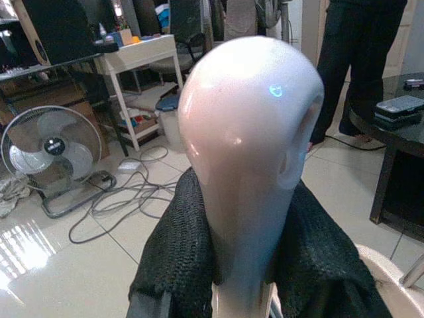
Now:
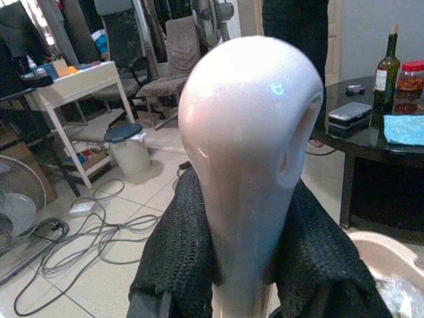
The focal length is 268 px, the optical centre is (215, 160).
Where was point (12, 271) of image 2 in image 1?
[69, 208]
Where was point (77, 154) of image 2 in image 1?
[131, 118]
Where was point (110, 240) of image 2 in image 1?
[149, 197]
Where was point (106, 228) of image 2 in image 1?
[148, 186]
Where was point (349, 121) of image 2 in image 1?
[397, 114]
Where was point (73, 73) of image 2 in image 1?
[136, 43]
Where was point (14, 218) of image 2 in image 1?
[74, 164]
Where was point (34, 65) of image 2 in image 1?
[104, 33]
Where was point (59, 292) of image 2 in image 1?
[103, 231]
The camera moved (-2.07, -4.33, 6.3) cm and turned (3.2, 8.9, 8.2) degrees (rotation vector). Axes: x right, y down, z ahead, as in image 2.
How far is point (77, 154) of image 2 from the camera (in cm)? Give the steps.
Match in image 1: (131, 118)
Lens distortion: small
With the camera's turn undone = (131, 118) rotated by (-3.2, -8.9, -8.2) degrees = (79, 147)
Parallax in y = 147 - 154 = -7 px, too small to triangulate
Depth ≈ 165.1 cm
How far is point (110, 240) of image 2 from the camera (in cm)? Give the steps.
Match in image 1: (149, 197)
Lens distortion: small
With the camera's turn undone = (149, 197) rotated by (-3.2, -8.9, -8.2) degrees = (109, 227)
Parallax in y = 227 - 240 = -13 px
Pixels from centre = 227 - 160 = 67 px
Depth = (focal length * move down - pixels from centre * move ahead) / parallax = (268 * (-4.33) - 67 * 6.3) / (-13) = (-1160.44 - 422.1) / (-13) = -1582.54 / (-13) = 121.7 cm
